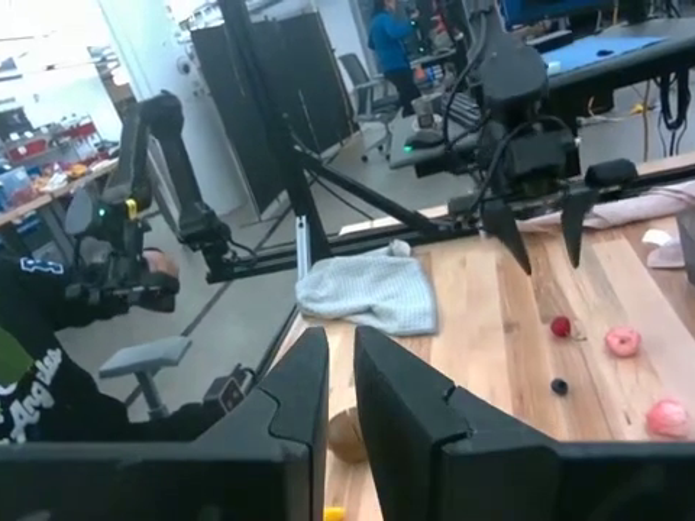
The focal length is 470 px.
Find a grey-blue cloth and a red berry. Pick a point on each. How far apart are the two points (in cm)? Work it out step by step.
Grey-blue cloth: pixel (369, 290), depth ≈ 75.8 cm
Red berry: pixel (562, 323), depth ≈ 53.2 cm
Gap across the image ≈ 18.6 cm
Depth gap = 75.8 - 53.2 = 22.6 cm
Total distance = √(gap across the image² + depth gap²) = √(18.6² + 22.6²) = 29.3 cm
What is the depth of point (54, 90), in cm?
443.5
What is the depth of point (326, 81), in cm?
511.4
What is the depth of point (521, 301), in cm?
61.6
